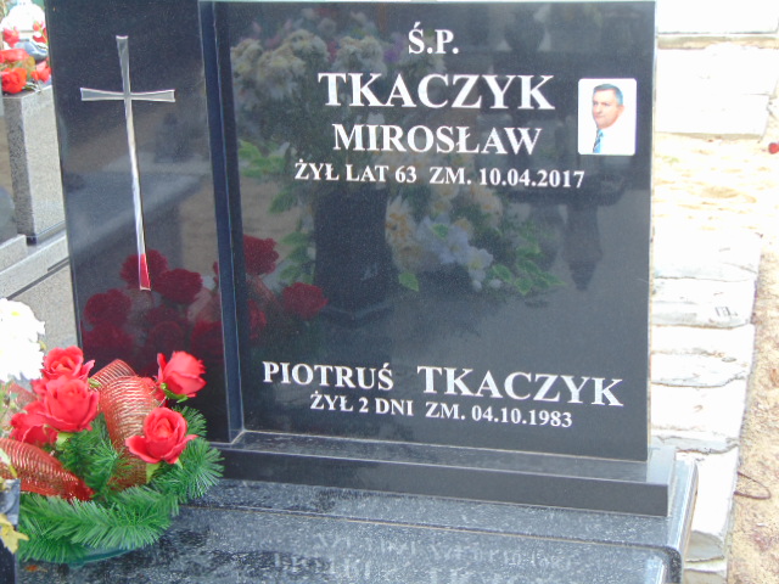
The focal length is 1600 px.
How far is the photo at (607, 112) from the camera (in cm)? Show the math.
Endpoints: (607, 79), (607, 156)
True span ≈ 11.9 cm
Span in pixels = 156 - 79 = 77 px
Distance = focal length * true span / span in pixels = 1600 * 11.9 / 77 = 247.3 cm
